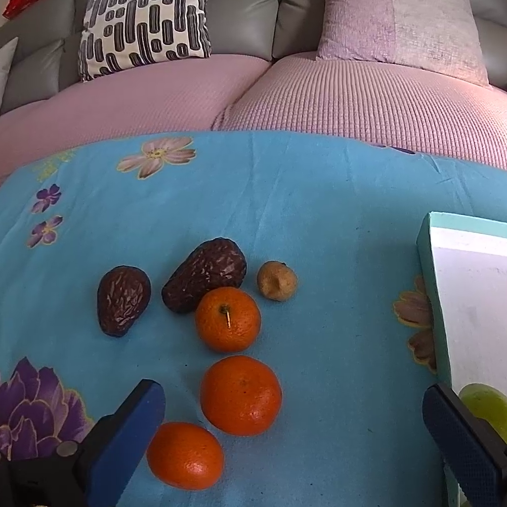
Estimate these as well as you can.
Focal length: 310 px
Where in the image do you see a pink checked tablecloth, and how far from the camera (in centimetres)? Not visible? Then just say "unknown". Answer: unknown
Give a pixel on a pink cover, and its distance along the optical axis in centimetres. Not visible? Then just say "unknown". Answer: [286, 97], 38.3 cm
